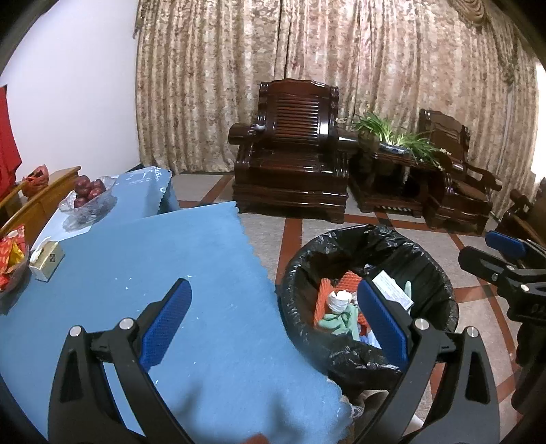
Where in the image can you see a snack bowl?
[10, 266]

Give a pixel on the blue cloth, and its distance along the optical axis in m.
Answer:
(163, 273), 0.380 m

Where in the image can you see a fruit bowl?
(89, 205)

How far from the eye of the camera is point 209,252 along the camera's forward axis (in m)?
0.440

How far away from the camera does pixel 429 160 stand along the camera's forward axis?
133.3cm

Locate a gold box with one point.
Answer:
(46, 261)

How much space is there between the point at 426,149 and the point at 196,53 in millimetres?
2370

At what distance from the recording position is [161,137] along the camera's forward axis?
2.048m

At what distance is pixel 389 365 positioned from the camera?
191 mm

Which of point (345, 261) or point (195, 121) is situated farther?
point (195, 121)

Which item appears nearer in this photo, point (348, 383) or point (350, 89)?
point (348, 383)

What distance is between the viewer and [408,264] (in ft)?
1.272

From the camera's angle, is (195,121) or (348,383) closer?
(348,383)

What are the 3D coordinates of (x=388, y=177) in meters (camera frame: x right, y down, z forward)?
(1.166, -0.481, 1.883)

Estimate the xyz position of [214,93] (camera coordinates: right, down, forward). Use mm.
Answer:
(-613, -1338, 1794)

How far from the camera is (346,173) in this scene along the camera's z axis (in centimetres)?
128.0

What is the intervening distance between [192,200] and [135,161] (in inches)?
48.01

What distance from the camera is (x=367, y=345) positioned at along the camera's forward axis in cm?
23.4

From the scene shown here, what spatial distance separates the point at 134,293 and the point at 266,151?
1534 mm

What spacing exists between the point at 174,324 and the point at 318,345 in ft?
0.729

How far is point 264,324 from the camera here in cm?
30.7
